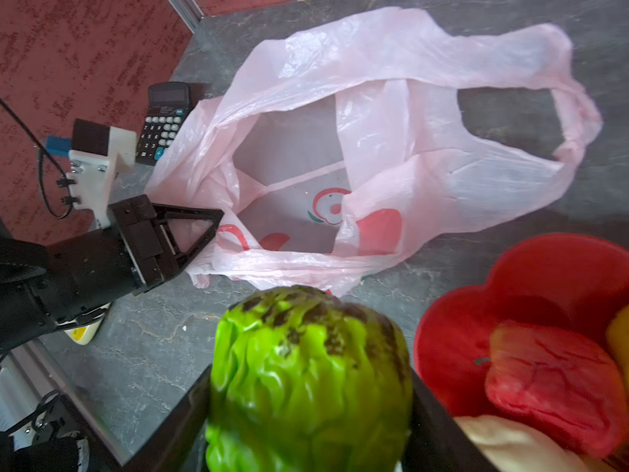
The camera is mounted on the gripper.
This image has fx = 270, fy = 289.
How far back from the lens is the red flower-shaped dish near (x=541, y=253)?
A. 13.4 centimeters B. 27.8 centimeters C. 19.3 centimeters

C

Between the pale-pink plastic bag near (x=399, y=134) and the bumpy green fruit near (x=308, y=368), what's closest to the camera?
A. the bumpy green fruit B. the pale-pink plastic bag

A

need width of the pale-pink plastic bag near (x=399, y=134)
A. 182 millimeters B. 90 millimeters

A

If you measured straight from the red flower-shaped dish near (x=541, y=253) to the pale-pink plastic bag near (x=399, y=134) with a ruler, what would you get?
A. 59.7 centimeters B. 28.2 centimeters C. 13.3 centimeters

C

